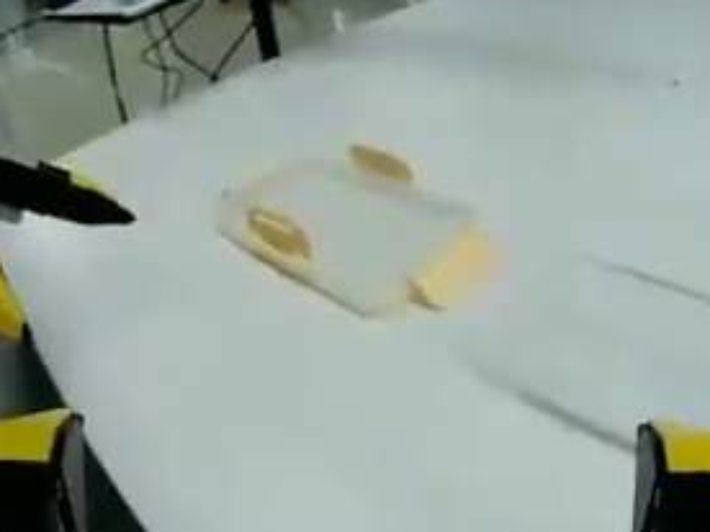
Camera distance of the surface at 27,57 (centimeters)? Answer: The camera is 334.1cm from the surface at 27,57.
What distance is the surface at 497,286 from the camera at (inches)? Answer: Around 11.9in.
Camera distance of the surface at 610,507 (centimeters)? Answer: Approximately 18.9cm.
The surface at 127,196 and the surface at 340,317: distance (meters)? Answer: Just about 0.262m.
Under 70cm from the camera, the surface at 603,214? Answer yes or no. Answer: Yes.
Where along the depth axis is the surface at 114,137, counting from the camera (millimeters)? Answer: It's 577mm away.
